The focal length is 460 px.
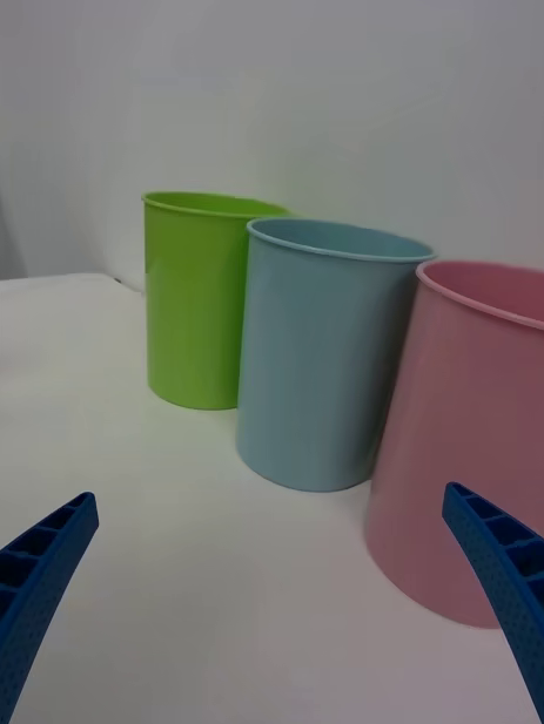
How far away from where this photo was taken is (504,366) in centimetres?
24.8

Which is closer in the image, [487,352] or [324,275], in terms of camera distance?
[487,352]

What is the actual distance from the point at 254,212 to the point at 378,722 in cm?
50.9

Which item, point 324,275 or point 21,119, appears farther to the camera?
point 21,119

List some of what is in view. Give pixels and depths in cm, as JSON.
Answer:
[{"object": "light blue bin", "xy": [318, 367], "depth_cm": 37.4}]

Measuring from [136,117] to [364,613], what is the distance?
0.78 m

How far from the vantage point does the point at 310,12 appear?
48.5 cm

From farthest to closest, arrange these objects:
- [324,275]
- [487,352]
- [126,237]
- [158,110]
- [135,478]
[126,237] > [158,110] > [135,478] > [324,275] > [487,352]

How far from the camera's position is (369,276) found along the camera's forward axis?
0.34 metres

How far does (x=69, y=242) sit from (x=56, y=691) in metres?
1.01

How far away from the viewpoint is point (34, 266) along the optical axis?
50.70 inches

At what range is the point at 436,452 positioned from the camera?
0.29m

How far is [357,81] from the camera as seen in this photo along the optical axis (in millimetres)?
465

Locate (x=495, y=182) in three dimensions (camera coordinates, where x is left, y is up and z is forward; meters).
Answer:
(-0.191, 0.154, 0.396)

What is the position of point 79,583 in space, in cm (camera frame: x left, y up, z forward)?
(13.3, -15.4, 31.3)

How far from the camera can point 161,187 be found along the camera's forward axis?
75.2 centimetres

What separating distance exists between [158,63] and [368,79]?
38.5 centimetres

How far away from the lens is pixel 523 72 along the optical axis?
0.36 m
